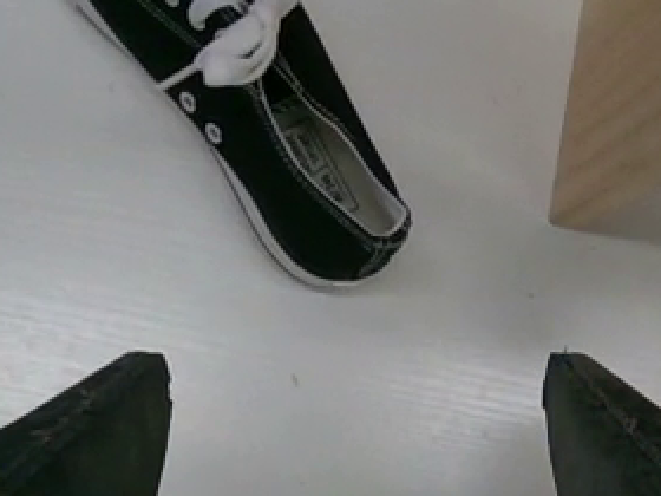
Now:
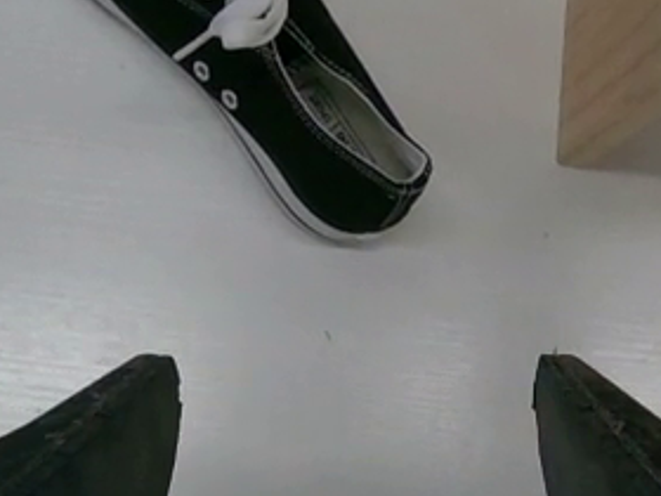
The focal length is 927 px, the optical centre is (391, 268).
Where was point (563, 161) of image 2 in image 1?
[554, 221]
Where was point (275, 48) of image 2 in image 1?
[261, 87]
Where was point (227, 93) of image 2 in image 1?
[212, 127]
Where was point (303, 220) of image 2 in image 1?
[279, 261]
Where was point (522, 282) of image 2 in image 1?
[502, 341]
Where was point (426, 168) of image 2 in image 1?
[405, 223]
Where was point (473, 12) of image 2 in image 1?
[476, 61]
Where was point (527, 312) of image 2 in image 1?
[504, 374]
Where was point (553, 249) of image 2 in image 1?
[537, 310]
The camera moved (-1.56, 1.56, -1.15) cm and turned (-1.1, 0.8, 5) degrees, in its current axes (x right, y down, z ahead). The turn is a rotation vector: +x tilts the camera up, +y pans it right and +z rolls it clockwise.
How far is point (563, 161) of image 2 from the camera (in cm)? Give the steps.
In image 1: (554, 221)
Lens distortion: small
Corrected for the turn = (554, 221) rotated by (1.1, -0.8, -5) degrees = (535, 190)
Shift in y = 190 − 161 = 29 px
Pixels from centre = 190 − 268 = -78 px
Depth = (focal length × move down − pixels from centre × move ahead) / shift = (927 × 1.56 − (-78) × (-1.15)) / 29 = (1446.12 − 89.7) / 29 = 1356.42 / 29 = 46.8 cm
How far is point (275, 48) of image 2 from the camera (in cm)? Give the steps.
In image 1: (261, 87)
Lens distortion: small
Corrected for the turn = (261, 87) rotated by (1.1, -0.8, -5) degrees = (231, 81)
Shift in x = 231 − 275 = -44 px
Pixels from centre = 231 − 391 = -160 px
Depth = (focal length × move right − pixels from centre × move ahead) / shift = (927 × (-1.56) − (-160) × (-1.15)) / (-44) = (-1446.12 − 184) / (-44) = -1630.12 / (-44) = 37.0 cm
